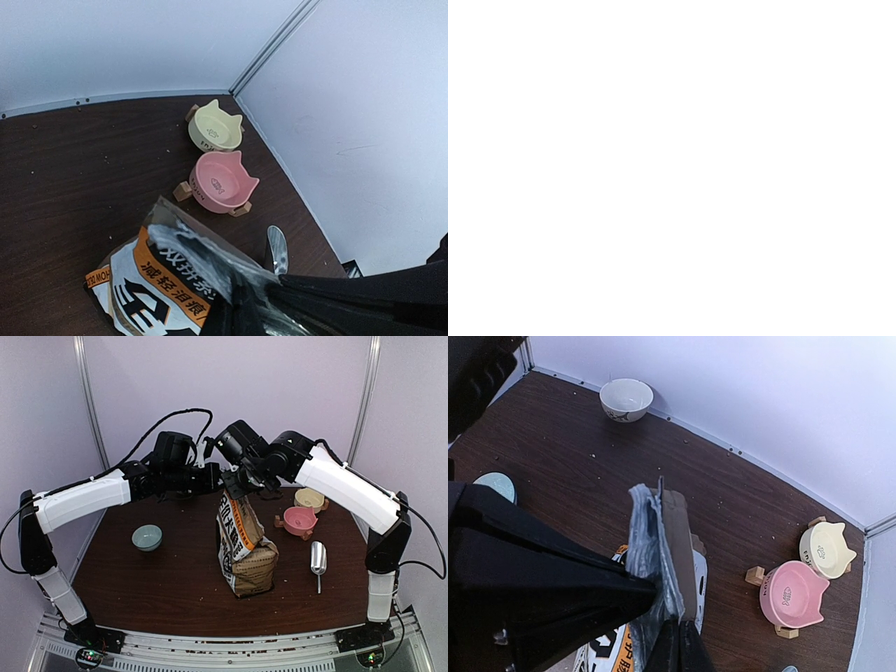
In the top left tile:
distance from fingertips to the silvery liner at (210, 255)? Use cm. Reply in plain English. The silvery liner at (210, 255) is located 2.3 cm from the end effector's fingertips.
